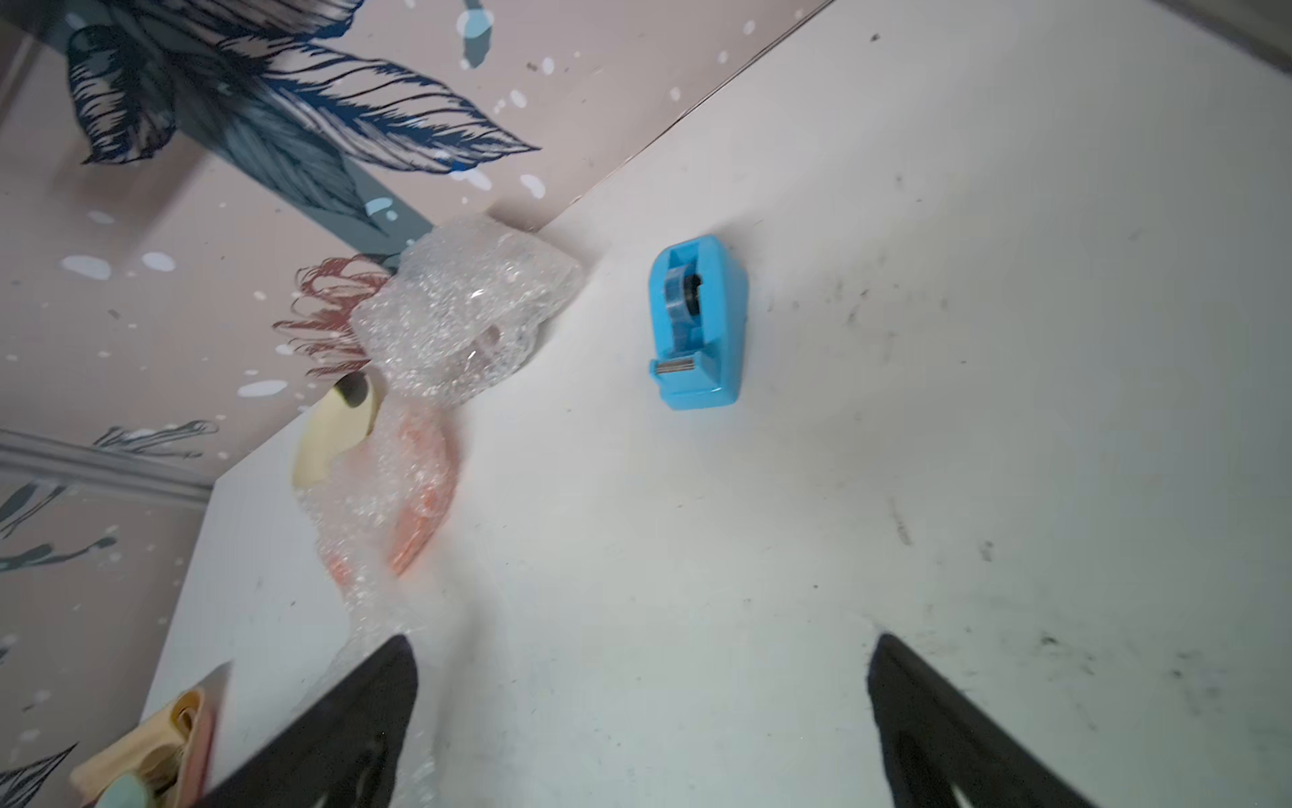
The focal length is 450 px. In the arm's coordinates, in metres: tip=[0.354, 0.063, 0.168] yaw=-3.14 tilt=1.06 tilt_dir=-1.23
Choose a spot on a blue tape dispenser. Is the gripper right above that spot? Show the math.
Blue tape dispenser: at (697, 276)
Where the gripper would land: (814, 664)
Offset right in the image ~ -0.028 m
Offset up in the image ~ 0.202 m
Image right, in the arm's axes = (cos(yaw), sin(yaw)) = (cos(-3.14), sin(-3.14)) = (-1.000, -0.002)
Image up, in the arm's axes = (-sin(yaw), cos(yaw)) = (0.002, -1.000)
Move = offset right * image right + offset up * image up = -0.028 * (-1.000, -0.002) + 0.202 * (0.002, -1.000) = (0.028, -0.202) m
Goal = tip + move = (0.354, 0.063) + (0.028, -0.202) = (0.382, -0.139) m
Distance to move = sqrt(0.028**2 + (-0.202)**2) = 0.204 m
Lined up (within 0.02 m)? 0.204 >= 0.02, so no
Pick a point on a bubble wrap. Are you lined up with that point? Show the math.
Bubble wrap: at (446, 329)
Where the gripper would land: (814, 664)
Offset right in the image ~ -0.246 m
Offset up in the image ~ 0.229 m
Image right, in the arm's axes = (cos(yaw), sin(yaw)) = (cos(-3.14), sin(-3.14)) = (-1.000, -0.002)
Image up, in the arm's axes = (-sin(yaw), cos(yaw)) = (0.002, -1.000)
Move = offset right * image right + offset up * image up = -0.246 * (-1.000, -0.002) + 0.229 * (0.002, -1.000) = (0.246, -0.229) m
Goal = tip + move = (0.354, 0.063) + (0.246, -0.229) = (0.600, -0.166) m
Distance to move = sqrt(0.246**2 + (-0.229)**2) = 0.336 m
Lined up (within 0.02 m)? 0.336 >= 0.02, so no
